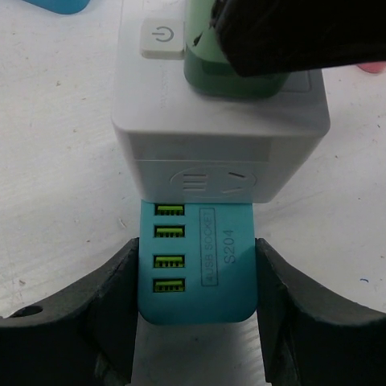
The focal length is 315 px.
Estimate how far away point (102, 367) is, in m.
0.084
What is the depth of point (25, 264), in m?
0.140
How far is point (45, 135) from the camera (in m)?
0.162
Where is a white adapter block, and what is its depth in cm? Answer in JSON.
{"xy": [215, 129], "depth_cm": 7.9}
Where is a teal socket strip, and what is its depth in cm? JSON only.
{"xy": [199, 266], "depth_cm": 12.6}
